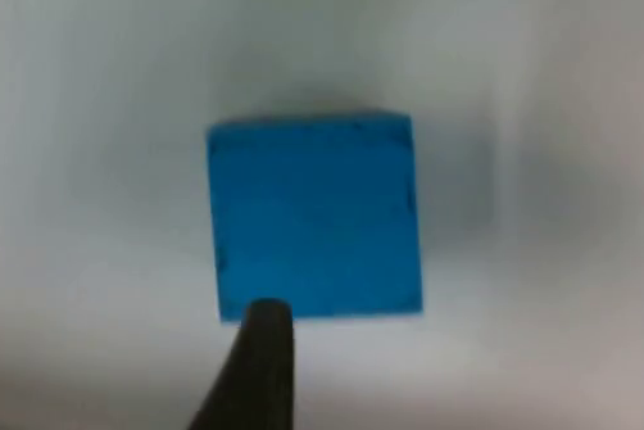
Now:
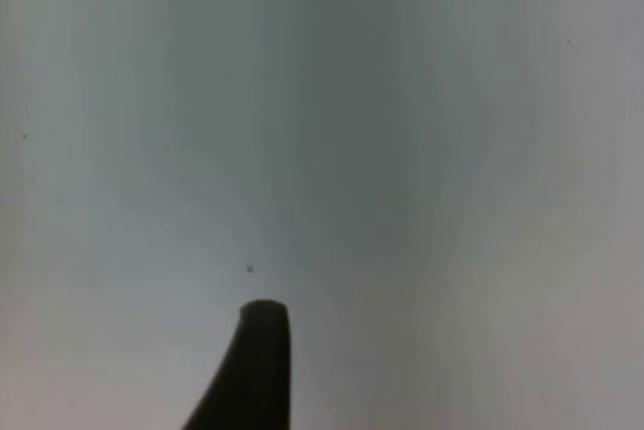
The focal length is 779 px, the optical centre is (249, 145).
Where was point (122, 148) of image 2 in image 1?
out of view
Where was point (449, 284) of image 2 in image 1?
out of view
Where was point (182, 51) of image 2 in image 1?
out of view
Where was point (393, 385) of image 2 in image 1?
out of view
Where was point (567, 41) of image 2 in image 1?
out of view
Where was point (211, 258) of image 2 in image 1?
out of view
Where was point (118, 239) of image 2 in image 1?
out of view
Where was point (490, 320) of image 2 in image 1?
out of view
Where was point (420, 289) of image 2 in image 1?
out of view
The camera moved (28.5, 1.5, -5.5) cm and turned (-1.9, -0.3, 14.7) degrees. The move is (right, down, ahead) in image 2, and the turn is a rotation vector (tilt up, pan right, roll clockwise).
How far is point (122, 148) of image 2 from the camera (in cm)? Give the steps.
Same point in image 1: out of view, so can't triangulate
Depth ≈ 29.6 cm
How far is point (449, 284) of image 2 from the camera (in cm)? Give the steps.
Same point in image 1: out of view, so can't triangulate
Depth ≈ 29.1 cm
